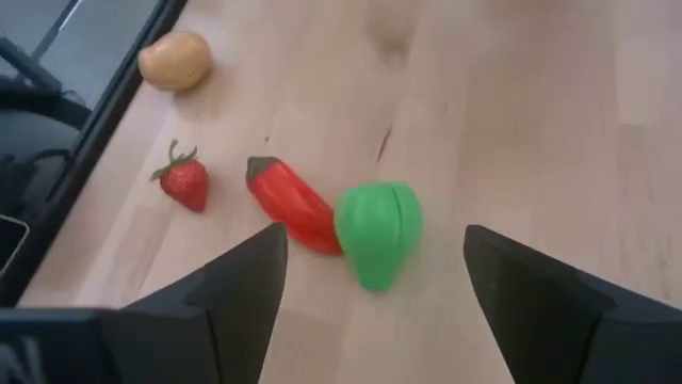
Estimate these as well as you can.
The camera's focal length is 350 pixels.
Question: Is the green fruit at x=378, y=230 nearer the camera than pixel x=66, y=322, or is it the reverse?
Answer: Pixel x=66, y=322.

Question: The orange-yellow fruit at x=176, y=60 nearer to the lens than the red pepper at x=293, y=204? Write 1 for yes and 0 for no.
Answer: 0

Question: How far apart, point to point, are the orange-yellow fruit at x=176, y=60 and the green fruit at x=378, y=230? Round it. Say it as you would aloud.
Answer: Twenty-one centimetres.

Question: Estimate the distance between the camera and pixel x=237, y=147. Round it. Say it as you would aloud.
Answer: Twenty-seven centimetres.

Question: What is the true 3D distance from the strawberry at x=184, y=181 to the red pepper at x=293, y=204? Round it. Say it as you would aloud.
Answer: Eight centimetres.

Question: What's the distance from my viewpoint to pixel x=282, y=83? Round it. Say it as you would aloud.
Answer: Twenty-eight centimetres.

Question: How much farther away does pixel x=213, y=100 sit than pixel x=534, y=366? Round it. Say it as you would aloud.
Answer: Twenty-one centimetres.

